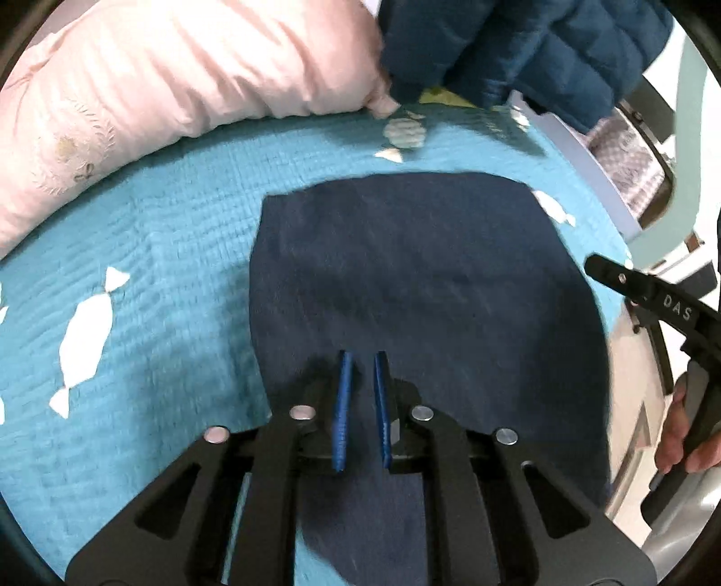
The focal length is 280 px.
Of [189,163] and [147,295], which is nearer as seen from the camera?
[147,295]

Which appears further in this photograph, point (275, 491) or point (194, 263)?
point (194, 263)

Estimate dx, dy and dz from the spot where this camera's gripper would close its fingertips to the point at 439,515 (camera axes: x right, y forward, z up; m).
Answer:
(0.016, -0.089, -0.009)

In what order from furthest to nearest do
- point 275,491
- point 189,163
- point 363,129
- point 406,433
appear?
point 363,129, point 189,163, point 406,433, point 275,491

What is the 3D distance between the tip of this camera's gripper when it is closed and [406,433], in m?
0.060

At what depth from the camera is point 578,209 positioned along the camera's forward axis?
0.512 metres

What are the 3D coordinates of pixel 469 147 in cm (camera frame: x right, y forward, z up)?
(20.8, 44.5, 28.2)

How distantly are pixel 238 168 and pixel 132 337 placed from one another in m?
0.210

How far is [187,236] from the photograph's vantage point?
0.740ft

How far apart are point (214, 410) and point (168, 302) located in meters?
0.098

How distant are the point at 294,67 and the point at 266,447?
1.238 feet

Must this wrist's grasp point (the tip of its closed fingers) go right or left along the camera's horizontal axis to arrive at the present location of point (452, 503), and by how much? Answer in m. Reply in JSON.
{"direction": "right", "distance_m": 0.019}

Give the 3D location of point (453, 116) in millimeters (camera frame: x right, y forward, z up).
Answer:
(202, 481, 385)

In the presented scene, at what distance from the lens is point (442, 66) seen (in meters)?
0.261

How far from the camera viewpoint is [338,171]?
1.025 ft

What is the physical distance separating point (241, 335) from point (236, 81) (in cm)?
29.4

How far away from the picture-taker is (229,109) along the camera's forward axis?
0.875 feet

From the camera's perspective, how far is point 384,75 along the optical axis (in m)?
0.306

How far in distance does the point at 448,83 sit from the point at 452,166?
0.456 feet

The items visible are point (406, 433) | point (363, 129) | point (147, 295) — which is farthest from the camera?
point (363, 129)

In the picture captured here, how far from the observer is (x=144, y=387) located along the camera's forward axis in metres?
0.166

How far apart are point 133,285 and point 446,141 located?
504 millimetres

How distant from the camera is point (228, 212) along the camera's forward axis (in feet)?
0.814

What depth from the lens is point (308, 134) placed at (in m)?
0.328

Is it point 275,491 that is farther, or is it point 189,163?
point 189,163

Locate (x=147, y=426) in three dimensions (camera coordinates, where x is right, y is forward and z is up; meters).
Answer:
(-0.166, 0.156, -0.101)

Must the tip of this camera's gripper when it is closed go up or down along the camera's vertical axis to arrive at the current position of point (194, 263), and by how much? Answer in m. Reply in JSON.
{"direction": "up", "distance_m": 0.065}
